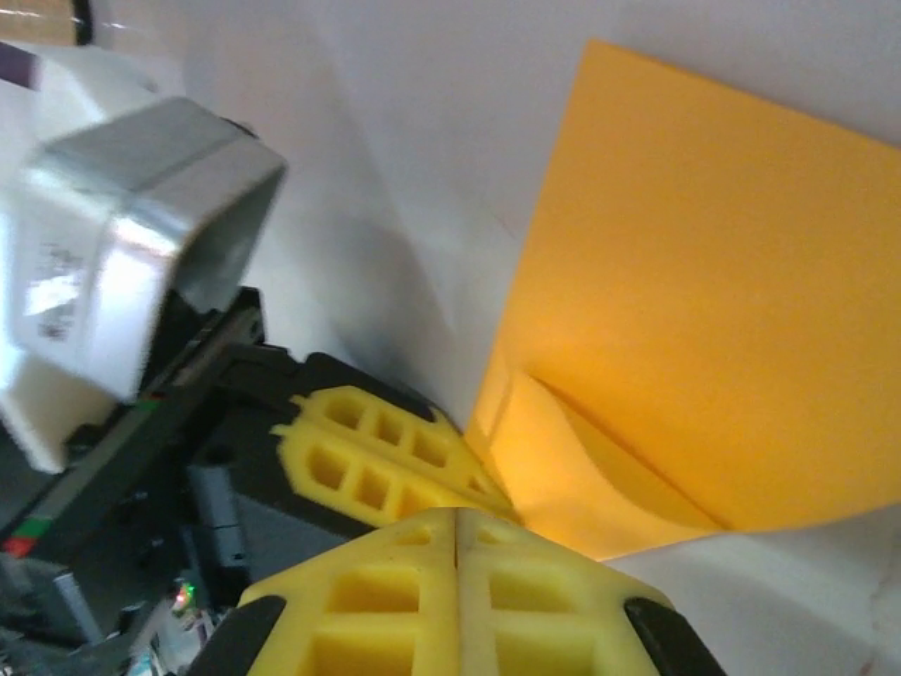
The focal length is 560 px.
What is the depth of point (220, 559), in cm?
13.0
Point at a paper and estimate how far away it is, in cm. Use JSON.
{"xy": [693, 379], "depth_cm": 9.9}
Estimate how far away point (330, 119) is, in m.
0.177
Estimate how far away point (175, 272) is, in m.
0.098
